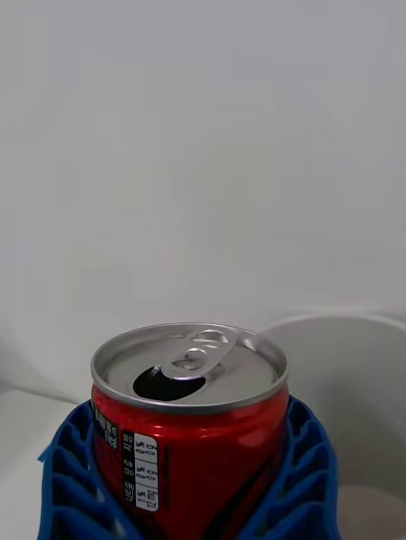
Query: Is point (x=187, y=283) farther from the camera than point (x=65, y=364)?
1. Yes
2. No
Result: 2. No
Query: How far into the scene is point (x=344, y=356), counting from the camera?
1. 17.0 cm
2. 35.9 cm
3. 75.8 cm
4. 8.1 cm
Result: 2. 35.9 cm
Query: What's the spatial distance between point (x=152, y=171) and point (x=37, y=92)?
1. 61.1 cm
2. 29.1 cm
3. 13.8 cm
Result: 3. 13.8 cm
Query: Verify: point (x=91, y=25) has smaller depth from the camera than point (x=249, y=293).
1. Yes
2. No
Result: 1. Yes
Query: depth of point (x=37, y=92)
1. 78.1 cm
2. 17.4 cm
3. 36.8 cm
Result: 3. 36.8 cm
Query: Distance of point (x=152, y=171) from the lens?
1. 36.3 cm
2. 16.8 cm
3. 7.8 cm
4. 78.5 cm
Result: 1. 36.3 cm
